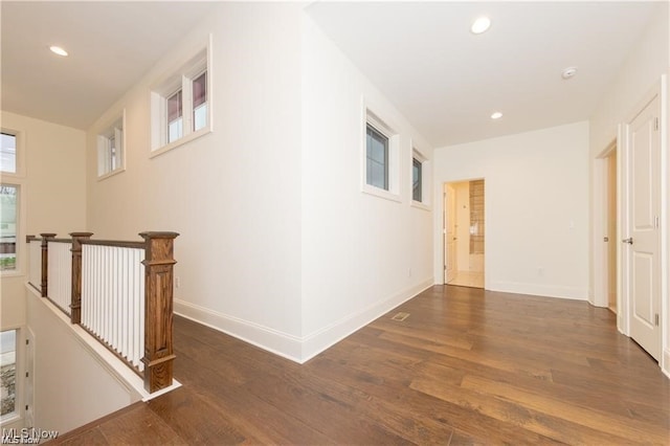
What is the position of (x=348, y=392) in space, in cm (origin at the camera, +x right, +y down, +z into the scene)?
(8, 105, 166)

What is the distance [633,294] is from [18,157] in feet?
30.0

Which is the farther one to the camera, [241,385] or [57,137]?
[57,137]

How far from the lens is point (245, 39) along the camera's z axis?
95.4 inches

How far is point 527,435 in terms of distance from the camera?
1.30 metres

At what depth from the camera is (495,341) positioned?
2.43m

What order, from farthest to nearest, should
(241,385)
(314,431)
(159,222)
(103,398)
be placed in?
(159,222) → (103,398) → (241,385) → (314,431)

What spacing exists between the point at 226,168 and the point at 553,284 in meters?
5.03

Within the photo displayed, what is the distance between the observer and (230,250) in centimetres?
256

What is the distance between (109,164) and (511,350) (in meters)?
7.02

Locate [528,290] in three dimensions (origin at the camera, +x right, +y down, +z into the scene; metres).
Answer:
(3.19, 1.12, 4.41)

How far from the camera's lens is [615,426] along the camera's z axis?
136cm

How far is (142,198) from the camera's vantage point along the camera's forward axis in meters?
3.74

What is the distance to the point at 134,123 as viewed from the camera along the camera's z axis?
395cm

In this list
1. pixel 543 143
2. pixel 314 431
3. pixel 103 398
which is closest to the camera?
pixel 314 431

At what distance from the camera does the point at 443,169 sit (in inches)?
208

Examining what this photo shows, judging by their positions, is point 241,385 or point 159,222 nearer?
point 241,385

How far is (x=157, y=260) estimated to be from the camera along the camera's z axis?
5.37ft

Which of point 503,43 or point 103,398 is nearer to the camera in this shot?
point 103,398

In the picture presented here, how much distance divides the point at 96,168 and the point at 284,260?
5496mm

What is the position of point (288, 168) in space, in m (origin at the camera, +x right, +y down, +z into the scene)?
(-0.37, -0.44, 2.13)

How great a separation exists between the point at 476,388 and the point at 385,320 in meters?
1.37

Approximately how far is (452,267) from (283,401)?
18.7 feet
